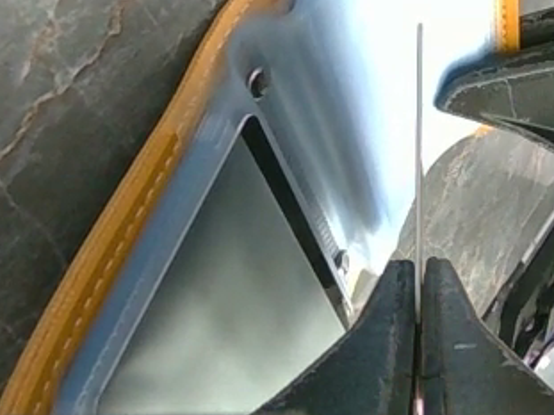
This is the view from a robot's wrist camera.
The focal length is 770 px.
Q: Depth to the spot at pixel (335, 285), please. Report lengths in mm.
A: Depth: 200mm.
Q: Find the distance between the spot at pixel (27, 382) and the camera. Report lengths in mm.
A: I'd estimate 127mm.
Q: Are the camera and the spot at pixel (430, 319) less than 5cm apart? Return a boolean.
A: False
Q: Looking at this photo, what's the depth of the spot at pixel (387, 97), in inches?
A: Its depth is about 7.0in.
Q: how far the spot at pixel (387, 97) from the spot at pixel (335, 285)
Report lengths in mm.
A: About 52mm, straight-line.
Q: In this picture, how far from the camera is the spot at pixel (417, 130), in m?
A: The depth is 0.197m.
